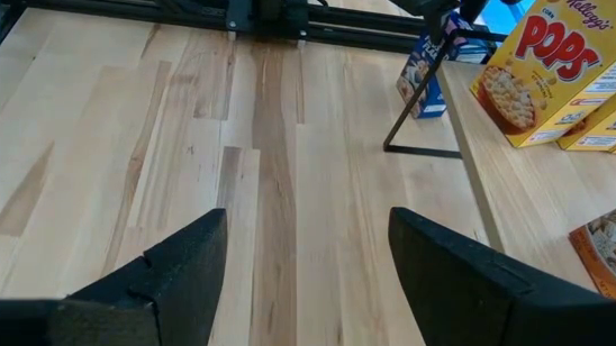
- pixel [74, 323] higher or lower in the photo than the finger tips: lower
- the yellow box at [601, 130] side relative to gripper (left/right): right
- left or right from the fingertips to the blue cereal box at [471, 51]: right
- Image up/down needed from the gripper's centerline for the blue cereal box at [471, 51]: up
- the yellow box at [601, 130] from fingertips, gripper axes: right 242 mm, down 23 mm, forward 177 mm
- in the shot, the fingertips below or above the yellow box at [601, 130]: below
